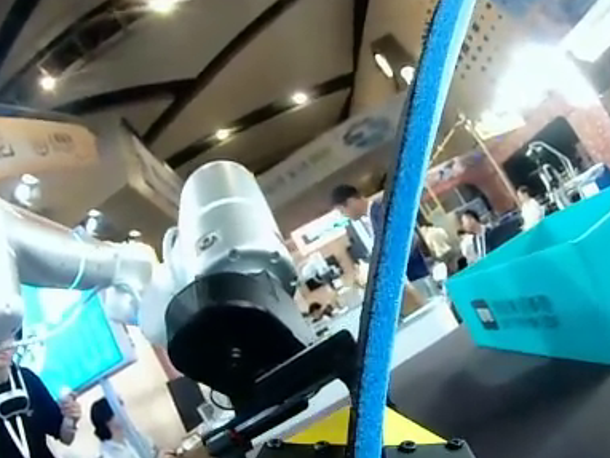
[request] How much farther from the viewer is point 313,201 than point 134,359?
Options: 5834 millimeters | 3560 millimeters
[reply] 5834 millimeters
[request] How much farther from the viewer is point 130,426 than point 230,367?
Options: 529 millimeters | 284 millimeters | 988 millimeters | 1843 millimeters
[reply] 988 millimeters
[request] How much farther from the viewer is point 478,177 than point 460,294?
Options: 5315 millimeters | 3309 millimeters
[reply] 5315 millimeters
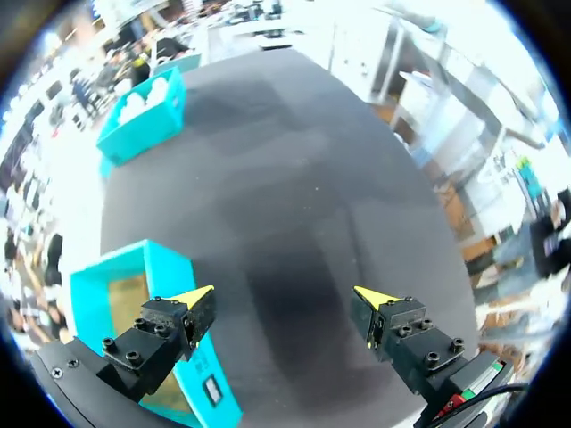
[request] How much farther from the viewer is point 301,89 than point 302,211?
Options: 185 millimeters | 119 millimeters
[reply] 185 millimeters
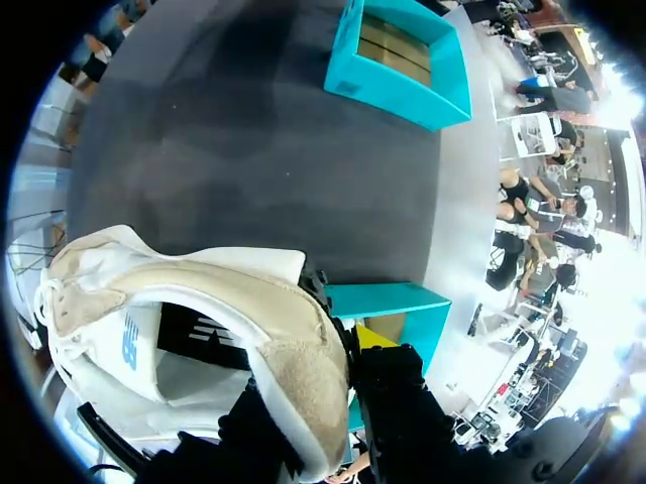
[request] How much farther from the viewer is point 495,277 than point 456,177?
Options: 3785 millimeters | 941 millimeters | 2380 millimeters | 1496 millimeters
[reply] 941 millimeters
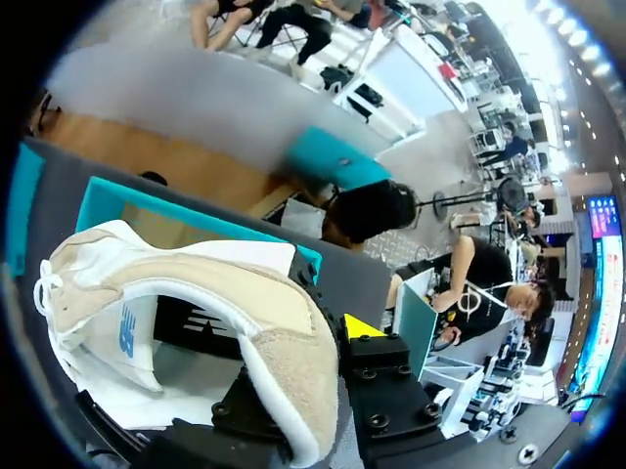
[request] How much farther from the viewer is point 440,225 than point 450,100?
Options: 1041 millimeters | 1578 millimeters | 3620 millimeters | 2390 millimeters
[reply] 1578 millimeters
